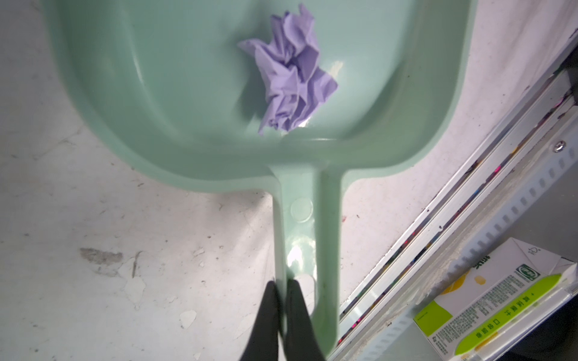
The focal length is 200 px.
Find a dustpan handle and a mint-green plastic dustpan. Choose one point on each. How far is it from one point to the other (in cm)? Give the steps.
Dustpan handle: at (308, 197), depth ≈ 8.4 cm
Mint-green plastic dustpan: at (163, 83), depth ≈ 8.0 cm
Gap in the image plane ≈ 7.1 cm
Depth gap = 8.4 - 8.0 = 0.4 cm
Distance = √(gap in the image plane² + depth gap²) = √(7.1² + 0.4²) = 7.1 cm
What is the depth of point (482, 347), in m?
0.19
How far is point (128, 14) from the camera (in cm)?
7.1
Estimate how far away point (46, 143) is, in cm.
8.2
